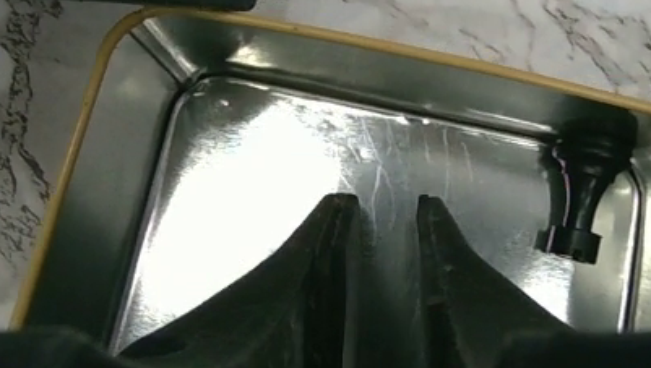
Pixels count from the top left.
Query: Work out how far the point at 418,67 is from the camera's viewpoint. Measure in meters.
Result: ~0.159m
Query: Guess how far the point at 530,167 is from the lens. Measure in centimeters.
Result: ~16.7cm
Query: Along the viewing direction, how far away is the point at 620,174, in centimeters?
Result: ~16.7cm
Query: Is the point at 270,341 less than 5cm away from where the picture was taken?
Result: no
